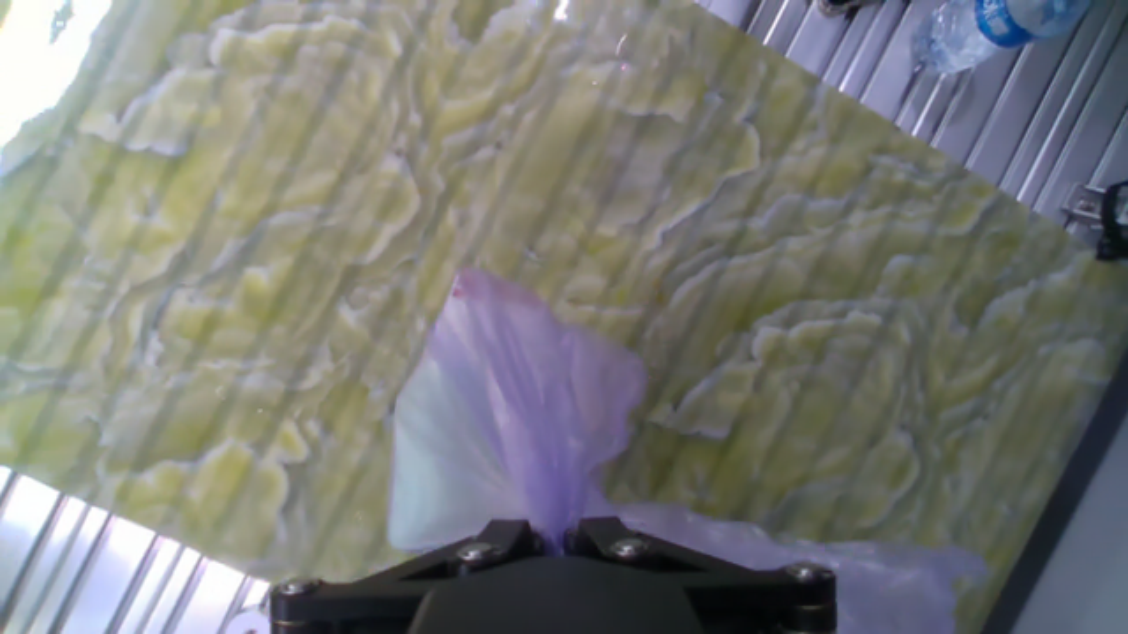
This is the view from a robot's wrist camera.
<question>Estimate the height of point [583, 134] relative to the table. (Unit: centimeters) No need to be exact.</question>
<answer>0 cm</answer>
